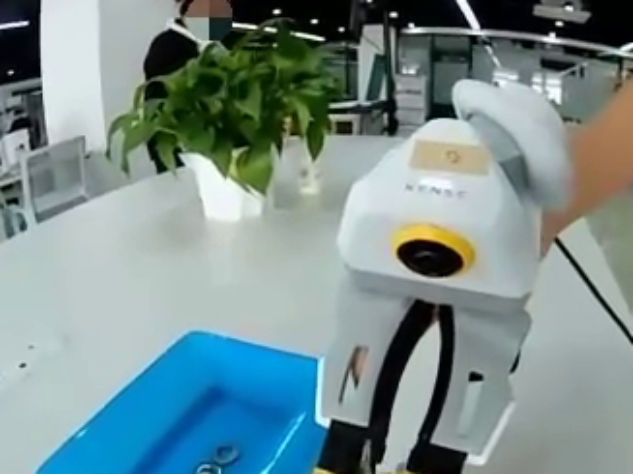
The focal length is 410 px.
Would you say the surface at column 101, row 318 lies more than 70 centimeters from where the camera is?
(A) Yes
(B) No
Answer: B
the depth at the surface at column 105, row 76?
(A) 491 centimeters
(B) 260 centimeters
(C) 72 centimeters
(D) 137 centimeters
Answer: B
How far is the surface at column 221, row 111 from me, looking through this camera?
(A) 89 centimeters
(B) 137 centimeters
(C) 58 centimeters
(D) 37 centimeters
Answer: C
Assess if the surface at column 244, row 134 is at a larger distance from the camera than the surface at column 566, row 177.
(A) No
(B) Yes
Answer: B
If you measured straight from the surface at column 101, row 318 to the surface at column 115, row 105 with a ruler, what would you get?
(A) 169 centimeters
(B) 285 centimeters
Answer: B
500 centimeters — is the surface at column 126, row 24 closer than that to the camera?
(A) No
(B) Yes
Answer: B
